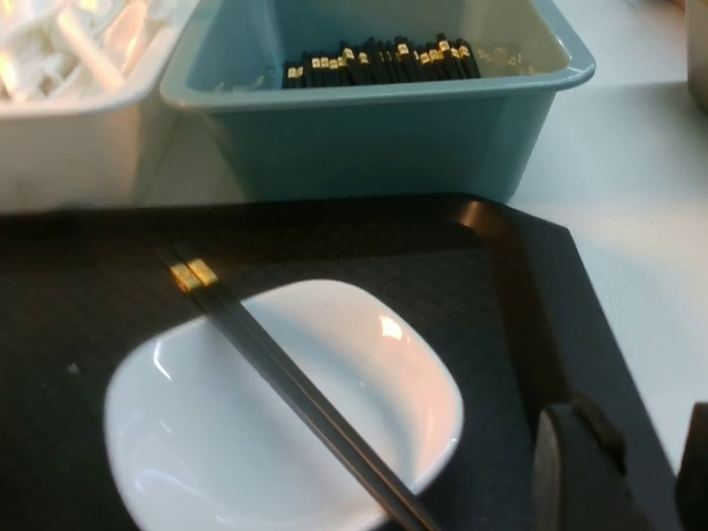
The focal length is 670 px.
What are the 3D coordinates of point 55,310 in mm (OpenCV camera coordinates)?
(-162, 24, 375)

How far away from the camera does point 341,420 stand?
0.918ft

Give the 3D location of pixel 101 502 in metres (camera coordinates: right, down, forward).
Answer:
(-0.102, 0.096, 0.275)

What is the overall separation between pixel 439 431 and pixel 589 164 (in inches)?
10.64

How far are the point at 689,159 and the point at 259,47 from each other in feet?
1.137

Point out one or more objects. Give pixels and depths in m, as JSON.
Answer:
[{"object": "white table", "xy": [676, 220], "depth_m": 0.396}]

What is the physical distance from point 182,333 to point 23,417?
0.084 meters

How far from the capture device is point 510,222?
0.365m

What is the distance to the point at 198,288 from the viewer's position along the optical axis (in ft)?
1.164

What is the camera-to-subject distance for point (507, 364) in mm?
313

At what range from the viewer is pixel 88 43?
455mm

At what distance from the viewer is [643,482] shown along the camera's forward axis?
0.236 meters

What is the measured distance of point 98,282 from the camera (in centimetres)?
39.0

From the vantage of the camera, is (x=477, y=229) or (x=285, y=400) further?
(x=477, y=229)

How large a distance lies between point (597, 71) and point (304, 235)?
326 millimetres

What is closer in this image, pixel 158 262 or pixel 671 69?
pixel 158 262

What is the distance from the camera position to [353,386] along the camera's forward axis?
0.986ft

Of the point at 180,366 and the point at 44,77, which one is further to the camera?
the point at 44,77
